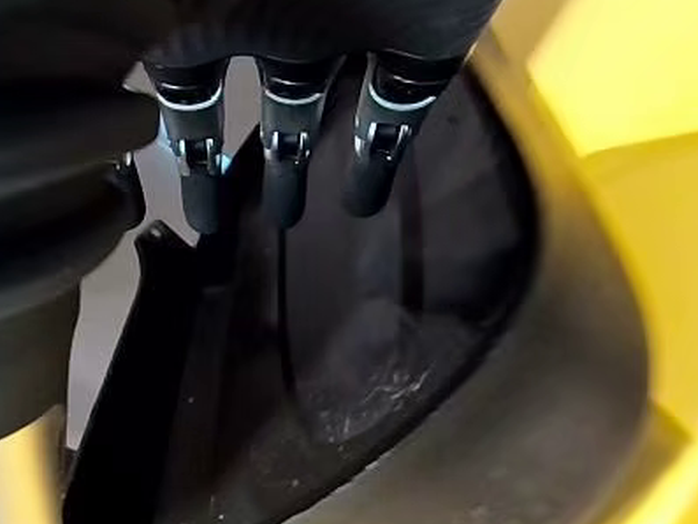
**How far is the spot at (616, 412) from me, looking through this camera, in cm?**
Approx. 12.9 cm

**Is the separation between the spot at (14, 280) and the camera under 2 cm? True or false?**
False

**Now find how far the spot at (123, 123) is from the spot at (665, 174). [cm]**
Approx. 17.7 cm

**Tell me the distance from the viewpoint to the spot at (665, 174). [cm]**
Approx. 19.1 cm

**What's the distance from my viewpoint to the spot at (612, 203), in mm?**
Approx. 200 mm

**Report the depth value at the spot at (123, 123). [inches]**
Approx. 2.4 in

